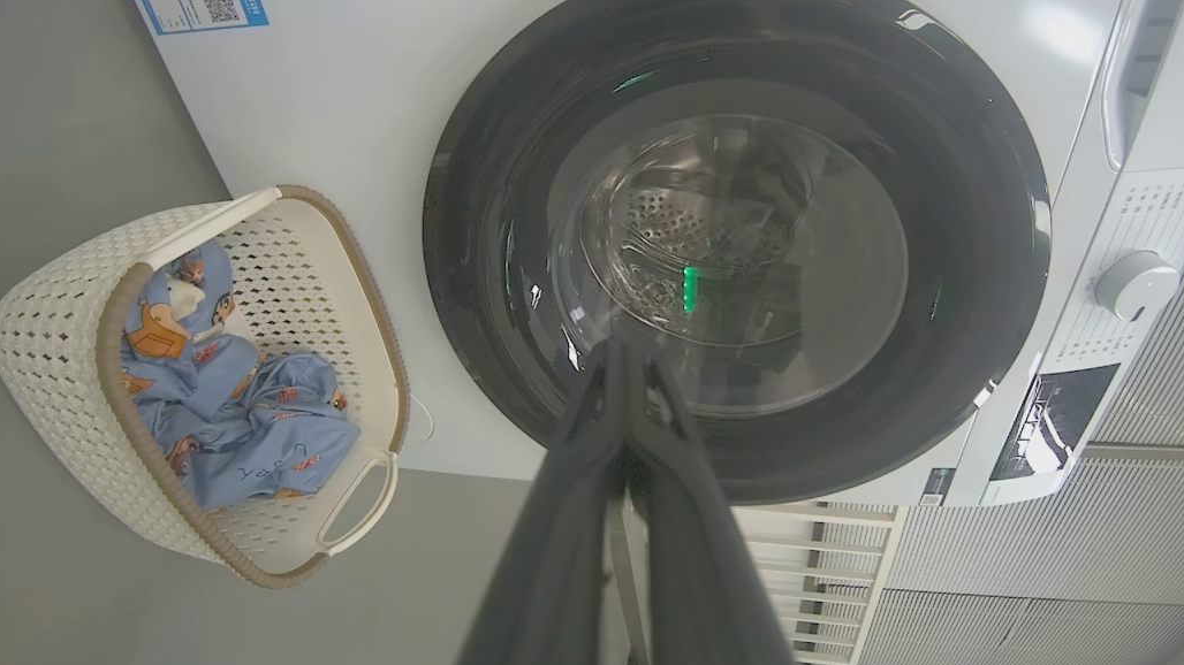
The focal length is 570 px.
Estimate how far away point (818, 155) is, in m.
0.411
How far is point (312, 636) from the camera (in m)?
0.597
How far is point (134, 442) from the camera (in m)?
0.304
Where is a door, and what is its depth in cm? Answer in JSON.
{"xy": [734, 231], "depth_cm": 48.1}
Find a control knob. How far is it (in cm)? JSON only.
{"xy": [1135, 283], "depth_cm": 39.5}
